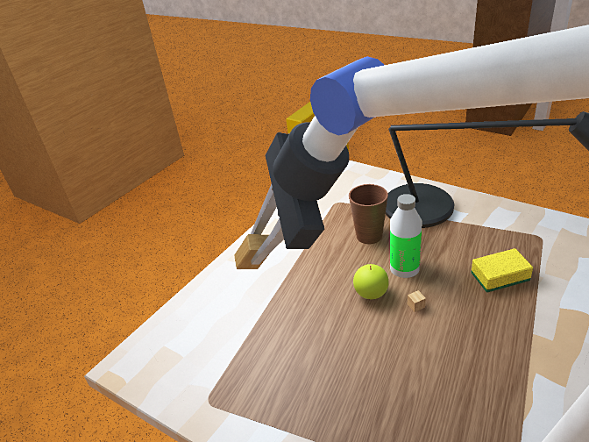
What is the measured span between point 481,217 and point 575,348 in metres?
0.355

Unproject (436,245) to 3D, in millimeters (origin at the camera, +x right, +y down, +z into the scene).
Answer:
(280, 48, 1008)

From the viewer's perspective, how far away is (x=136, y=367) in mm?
855

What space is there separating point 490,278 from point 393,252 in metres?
0.172

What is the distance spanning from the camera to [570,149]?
8.347 ft

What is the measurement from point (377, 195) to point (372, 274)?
0.670 feet

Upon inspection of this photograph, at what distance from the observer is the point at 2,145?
246.6cm

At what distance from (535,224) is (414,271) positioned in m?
0.297

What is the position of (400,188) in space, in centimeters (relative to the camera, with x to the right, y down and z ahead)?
(23.7, -7.4, 114.9)

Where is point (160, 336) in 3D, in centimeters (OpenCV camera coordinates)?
(-22.7, 19.7, 90.2)

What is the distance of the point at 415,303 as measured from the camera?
86.4 cm

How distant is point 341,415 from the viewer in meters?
0.738

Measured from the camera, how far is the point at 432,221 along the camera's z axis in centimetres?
104.5

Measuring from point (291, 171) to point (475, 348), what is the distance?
0.480 m

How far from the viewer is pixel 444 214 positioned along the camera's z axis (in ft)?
3.460

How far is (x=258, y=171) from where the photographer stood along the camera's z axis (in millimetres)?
2691

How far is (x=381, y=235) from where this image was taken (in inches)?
40.75
